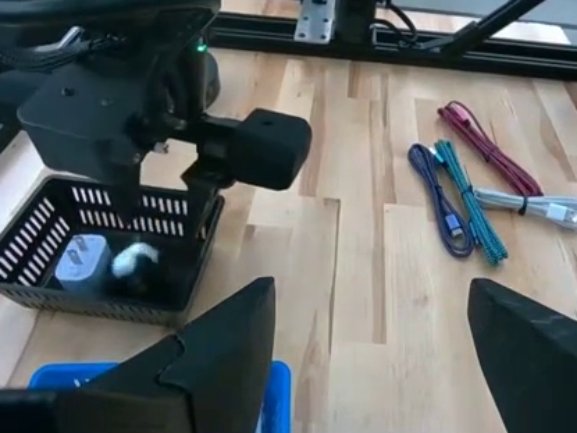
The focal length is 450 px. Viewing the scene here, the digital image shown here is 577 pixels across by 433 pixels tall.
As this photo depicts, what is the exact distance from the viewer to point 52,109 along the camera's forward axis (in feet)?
0.704

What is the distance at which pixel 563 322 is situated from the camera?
0.248 feet

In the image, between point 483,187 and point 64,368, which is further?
point 483,187

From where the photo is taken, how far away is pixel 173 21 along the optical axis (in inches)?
8.78

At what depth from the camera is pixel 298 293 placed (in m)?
0.384

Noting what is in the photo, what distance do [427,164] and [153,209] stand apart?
28.2 cm

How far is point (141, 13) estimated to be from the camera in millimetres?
199

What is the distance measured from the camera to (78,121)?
0.211 m

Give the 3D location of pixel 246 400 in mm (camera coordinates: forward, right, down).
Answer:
(83, -7, 34)

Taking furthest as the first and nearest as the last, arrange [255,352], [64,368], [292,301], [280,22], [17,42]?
1. [280,22]
2. [292,301]
3. [64,368]
4. [17,42]
5. [255,352]

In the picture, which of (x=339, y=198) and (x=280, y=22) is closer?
(x=339, y=198)

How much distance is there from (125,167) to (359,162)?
12.61 inches

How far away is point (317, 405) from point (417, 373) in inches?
3.14

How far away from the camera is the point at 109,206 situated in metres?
0.417

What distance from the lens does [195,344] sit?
7.2 cm

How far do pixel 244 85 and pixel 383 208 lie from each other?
0.270 m

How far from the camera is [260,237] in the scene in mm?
427

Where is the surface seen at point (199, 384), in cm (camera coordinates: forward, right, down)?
(6.2, -1.2, 2.3)

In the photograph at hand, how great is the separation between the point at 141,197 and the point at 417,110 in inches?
14.07

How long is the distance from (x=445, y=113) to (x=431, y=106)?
0.034 m

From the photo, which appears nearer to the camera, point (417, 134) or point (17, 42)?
point (17, 42)

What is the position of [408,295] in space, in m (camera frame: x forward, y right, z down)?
(0.379, 0.103, 0.068)

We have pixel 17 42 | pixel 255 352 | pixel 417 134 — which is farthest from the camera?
pixel 417 134
